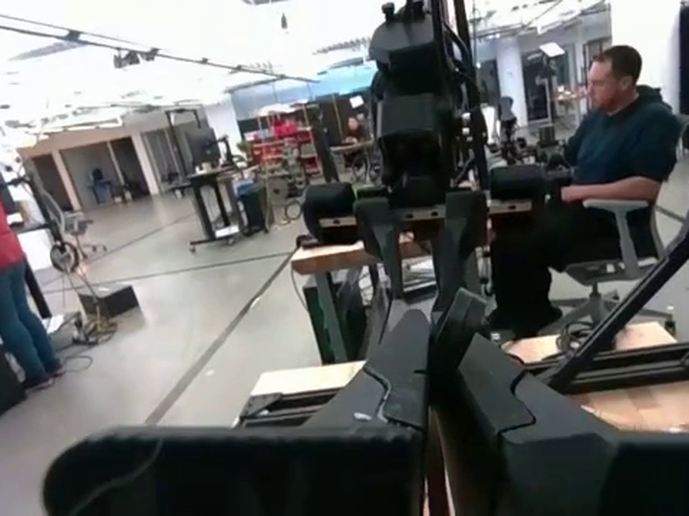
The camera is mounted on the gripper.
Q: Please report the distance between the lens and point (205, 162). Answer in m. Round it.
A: 5.47 metres
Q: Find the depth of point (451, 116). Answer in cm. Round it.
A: 33 centimetres
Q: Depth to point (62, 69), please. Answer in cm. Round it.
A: 488 centimetres
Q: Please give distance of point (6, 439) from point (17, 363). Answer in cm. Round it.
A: 55 centimetres
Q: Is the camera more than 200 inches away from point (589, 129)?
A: no
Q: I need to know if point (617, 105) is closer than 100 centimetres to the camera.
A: no
